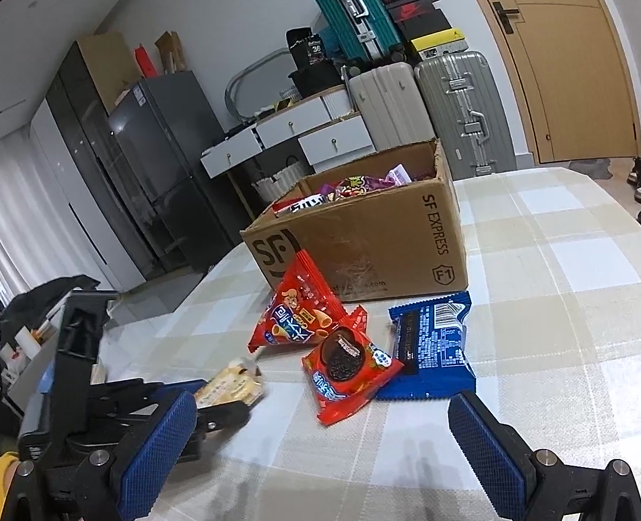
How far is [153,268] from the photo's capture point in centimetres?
289.0

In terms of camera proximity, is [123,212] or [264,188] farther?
[123,212]

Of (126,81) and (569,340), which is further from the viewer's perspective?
(126,81)

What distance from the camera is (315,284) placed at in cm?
27.6

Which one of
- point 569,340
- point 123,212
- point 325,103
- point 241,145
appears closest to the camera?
point 569,340

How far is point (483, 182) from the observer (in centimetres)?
47.6

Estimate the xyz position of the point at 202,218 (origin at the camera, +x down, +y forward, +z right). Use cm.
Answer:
(-34.2, 224.0, -89.7)

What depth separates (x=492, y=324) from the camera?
22.6 cm

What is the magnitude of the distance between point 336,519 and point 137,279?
11.778ft

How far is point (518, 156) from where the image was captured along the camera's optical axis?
5.967 feet

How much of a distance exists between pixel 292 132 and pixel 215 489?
1746 millimetres

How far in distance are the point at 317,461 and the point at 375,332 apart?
0.131 m

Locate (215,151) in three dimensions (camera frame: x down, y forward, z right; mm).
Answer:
(-741, 1887, -683)

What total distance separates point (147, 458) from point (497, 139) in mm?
1716

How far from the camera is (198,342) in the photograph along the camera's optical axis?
1.362 feet

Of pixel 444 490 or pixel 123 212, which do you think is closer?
pixel 444 490

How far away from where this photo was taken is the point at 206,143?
85.53 inches

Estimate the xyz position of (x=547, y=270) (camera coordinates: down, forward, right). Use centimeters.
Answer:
(0.1, 24.7, 22.3)

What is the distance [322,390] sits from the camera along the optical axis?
0.210 metres

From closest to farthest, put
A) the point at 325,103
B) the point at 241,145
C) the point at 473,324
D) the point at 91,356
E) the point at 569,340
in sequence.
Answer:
the point at 91,356 < the point at 569,340 < the point at 473,324 < the point at 325,103 < the point at 241,145

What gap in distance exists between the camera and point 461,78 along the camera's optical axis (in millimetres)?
1206

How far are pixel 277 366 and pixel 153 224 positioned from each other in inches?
106.07

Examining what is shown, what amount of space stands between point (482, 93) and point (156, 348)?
1632 millimetres
